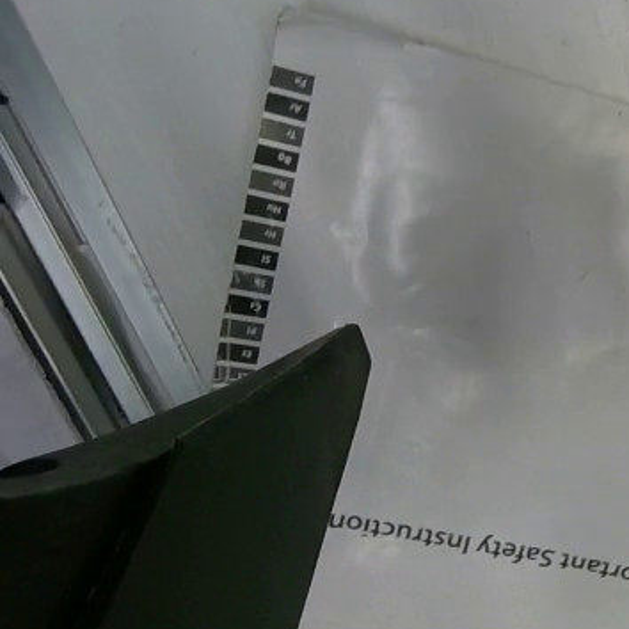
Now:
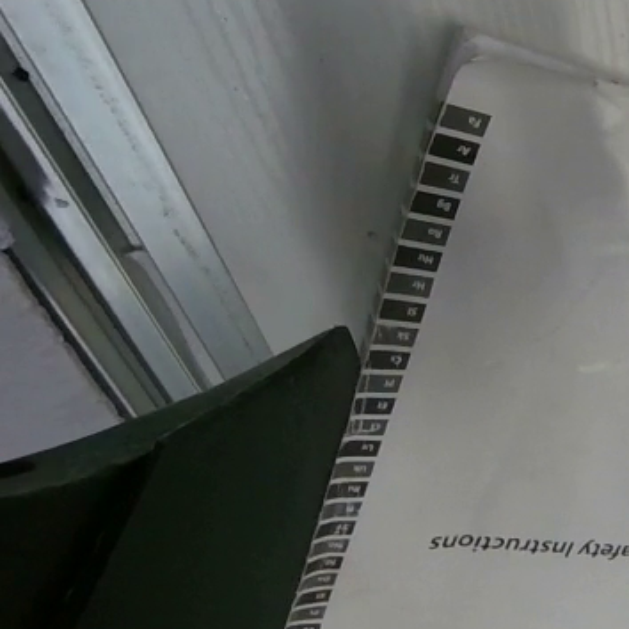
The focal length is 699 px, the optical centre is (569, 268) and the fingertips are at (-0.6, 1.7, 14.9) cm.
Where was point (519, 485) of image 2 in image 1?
[400, 461]
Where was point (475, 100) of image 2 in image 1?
[297, 62]
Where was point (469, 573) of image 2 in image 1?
[362, 564]
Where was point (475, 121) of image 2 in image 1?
[301, 81]
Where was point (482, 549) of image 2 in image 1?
[372, 536]
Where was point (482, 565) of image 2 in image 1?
[374, 556]
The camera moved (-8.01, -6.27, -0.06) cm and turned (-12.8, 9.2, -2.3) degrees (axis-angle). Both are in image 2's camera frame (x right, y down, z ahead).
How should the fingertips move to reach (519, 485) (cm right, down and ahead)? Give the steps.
In image 1: (400, 461)
Lens distortion: small
Without the rotation = (400, 461) rotated by (12.8, -9.2, 2.3) degrees = (279, 296)
Shift in x = 279 − 519 = -240 px
Pixels from centre = 279 − 569 = -290 px
Depth = (focal length × move right − pixels from centre × move ahead) ÷ shift = (699 × (-8.01) − (-290) × (-0.06)) ÷ (-240) = (-5598.99 − 17.4) ÷ (-240) = -5616.39 ÷ (-240) = 23.4 cm
Right of the camera = (x − centre x) × depth ÷ focal length = (519 − 569) × 23.4 ÷ 699 = -1.7 cm
Down from the camera = (y − centre y) × depth ÷ focal length = (485 − 268) × 23.4 ÷ 699 = 7.3 cm
Offset = (right, down, depth) − fingertips = (-1.7, 7.3, 23.4) − (-0.6, 1.7, 14.9) = (-1.1, 5.6, 8.5) cm
Between the fingers? no
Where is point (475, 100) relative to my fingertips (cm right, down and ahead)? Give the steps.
In image 1: (297, 62)
Lens distortion: small
Without the rotation = (297, 62) rotated by (12.8, -9.2, 2.3) degrees = (133, -167)
Shift in x = 133 − 475 = -342 px
Pixels from centre = 133 − 569 = -436 px
Depth = (focal length × move right − pixels from centre × move ahead) ÷ shift = (699 × (-8.01) − (-436) × (-0.06)) ÷ (-342) = (-5598.99 − 26.16) ÷ (-342) = -5625.15 ÷ (-342) = 16.4 cm
Right of the camera = (x − centre x) × depth ÷ focal length = (475 − 569) × 16.4 ÷ 699 = -2.2 cm
Down from the camera = (y − centre y) × depth ÷ focal length = (100 − 268) × 16.4 ÷ 699 = -3.9 cm
Offset = (right, down, depth) − fingertips = (-2.2, -3.9, 16.4) − (-0.6, 1.7, 14.9) = (-1.6, -5.6, 1.5) cm
Between the fingers? no
